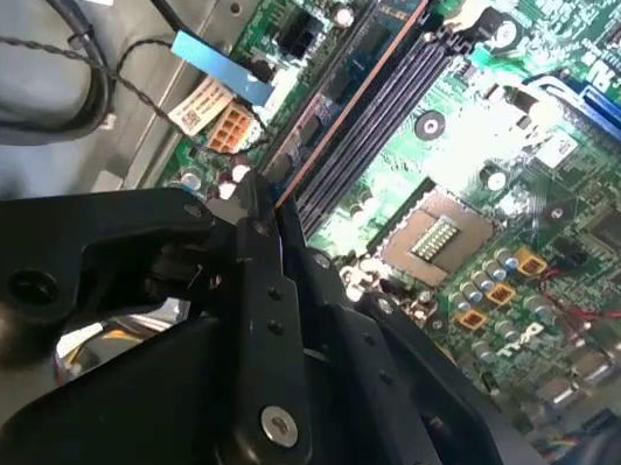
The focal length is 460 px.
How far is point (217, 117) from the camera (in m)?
0.17
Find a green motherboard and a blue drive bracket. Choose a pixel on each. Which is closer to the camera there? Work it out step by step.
Green motherboard: pixel (482, 218), depth ≈ 19.7 cm
Blue drive bracket: pixel (189, 48), depth ≈ 14.8 cm
Compare the depths: 14.8 < 19.7
Closer: blue drive bracket
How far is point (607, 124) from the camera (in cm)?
16.8
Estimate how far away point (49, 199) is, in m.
0.09
